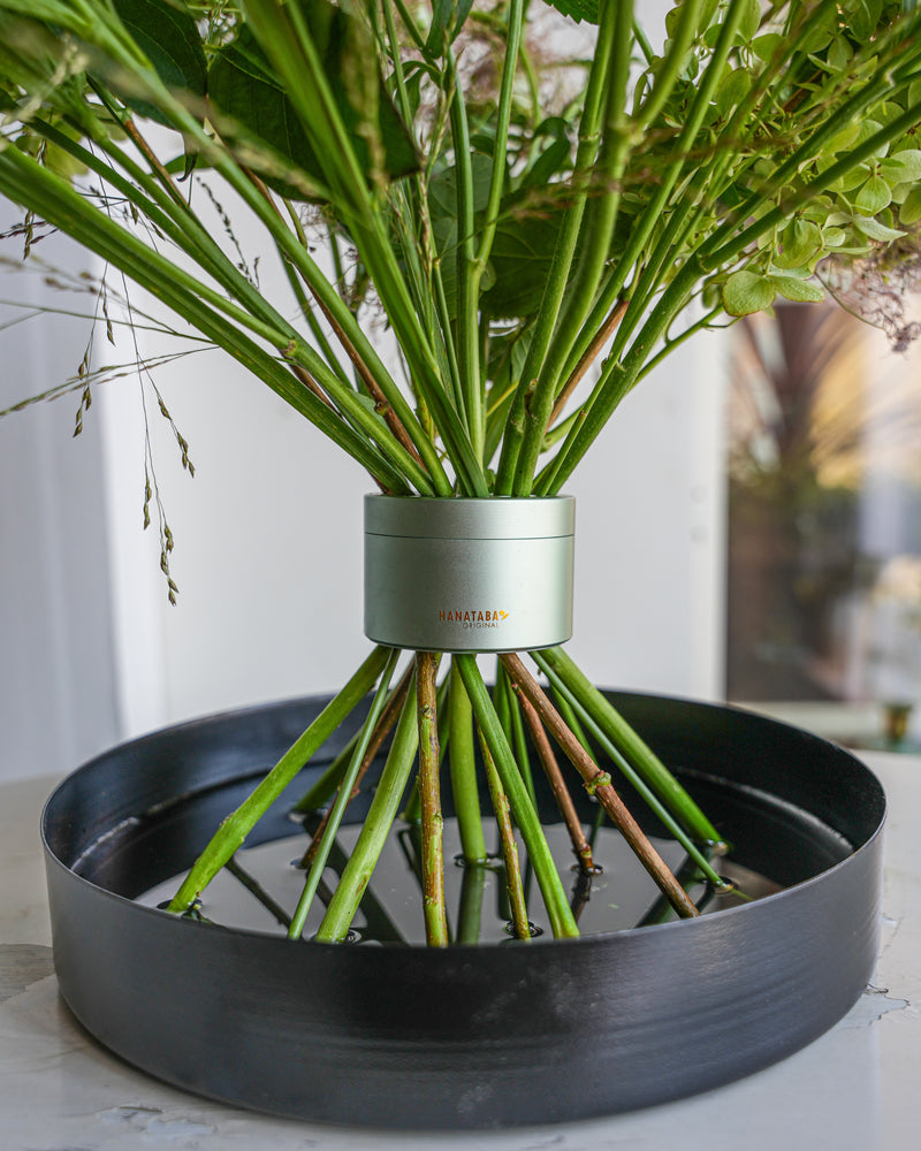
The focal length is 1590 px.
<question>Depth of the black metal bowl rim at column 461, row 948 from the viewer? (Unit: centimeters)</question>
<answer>43.5 centimeters.</answer>
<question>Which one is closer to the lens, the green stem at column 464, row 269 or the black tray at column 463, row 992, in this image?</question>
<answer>The black tray.</answer>
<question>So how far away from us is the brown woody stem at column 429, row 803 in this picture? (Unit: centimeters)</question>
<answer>51.2 centimeters.</answer>
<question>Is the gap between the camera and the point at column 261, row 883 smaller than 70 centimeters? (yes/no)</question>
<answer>Yes.</answer>
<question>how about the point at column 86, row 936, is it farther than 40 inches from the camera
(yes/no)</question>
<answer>No.</answer>
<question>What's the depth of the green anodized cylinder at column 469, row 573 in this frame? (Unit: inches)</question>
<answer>19.9 inches.</answer>
